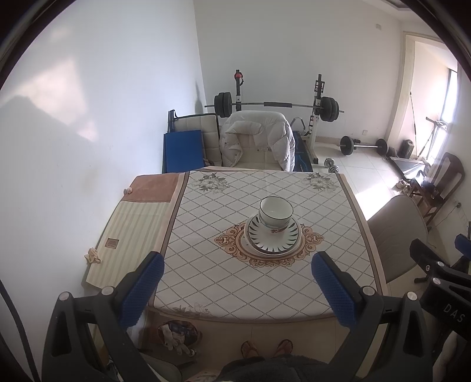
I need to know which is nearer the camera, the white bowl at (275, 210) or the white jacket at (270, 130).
the white bowl
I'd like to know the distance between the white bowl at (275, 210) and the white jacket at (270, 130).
88.8 centimetres
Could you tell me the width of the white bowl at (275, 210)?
11.0 centimetres
